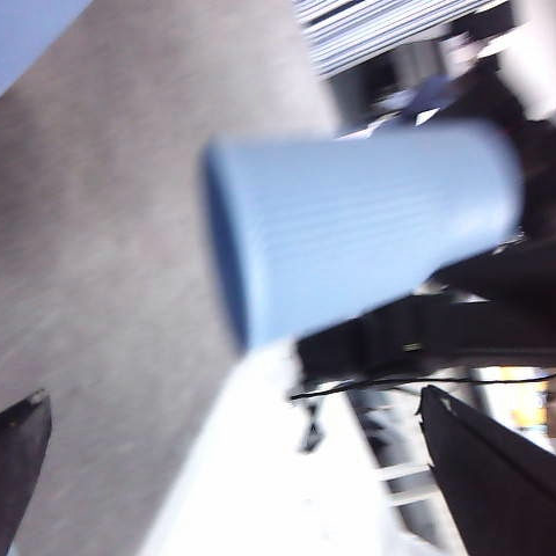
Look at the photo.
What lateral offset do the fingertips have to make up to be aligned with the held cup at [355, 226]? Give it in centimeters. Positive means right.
3.0
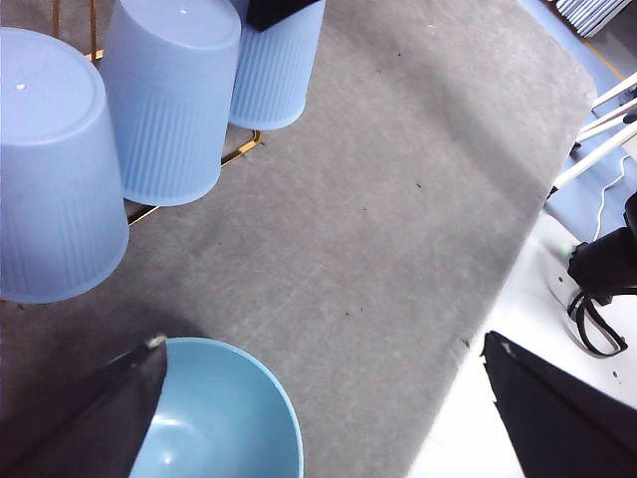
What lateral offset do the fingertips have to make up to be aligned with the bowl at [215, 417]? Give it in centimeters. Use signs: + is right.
-6.4
